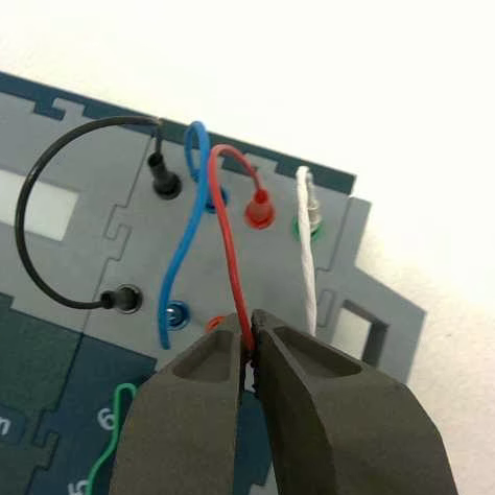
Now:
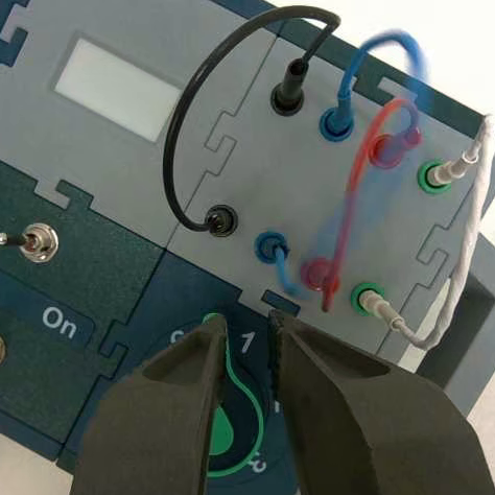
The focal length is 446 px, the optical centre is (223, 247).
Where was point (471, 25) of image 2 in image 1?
[339, 98]
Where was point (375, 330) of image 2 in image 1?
hidden
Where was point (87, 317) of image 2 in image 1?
[18, 411]
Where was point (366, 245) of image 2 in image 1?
[259, 298]
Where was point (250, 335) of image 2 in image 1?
hidden
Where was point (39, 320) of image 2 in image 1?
out of view
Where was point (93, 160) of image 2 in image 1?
[9, 265]
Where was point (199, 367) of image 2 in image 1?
on the gripper
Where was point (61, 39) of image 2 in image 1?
out of view
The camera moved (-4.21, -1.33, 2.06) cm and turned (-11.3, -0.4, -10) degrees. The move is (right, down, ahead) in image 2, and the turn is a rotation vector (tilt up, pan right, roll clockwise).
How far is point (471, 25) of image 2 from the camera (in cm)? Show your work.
Match in image 1: (339, 98)
Lens distortion: small
Without the rotation = (339, 98) rotated by (11.3, 0.4, 10) degrees = (387, 18)
Disparity in x = 387 − 471 = -84 px
Pixels from centre = 387 − 223 = 164 px
Depth = (focal length × move right − pixels from centre × move ahead) ÷ disparity = (446 × (-4.21) − 164 × 2.06) ÷ (-84) = (-1877.66 − 337.84) ÷ (-84) = -2215.5 ÷ (-84) = 26.4 cm
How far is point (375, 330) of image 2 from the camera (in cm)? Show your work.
Match in image 1: hidden, so can't triangulate
Depth ≈ 18.7 cm
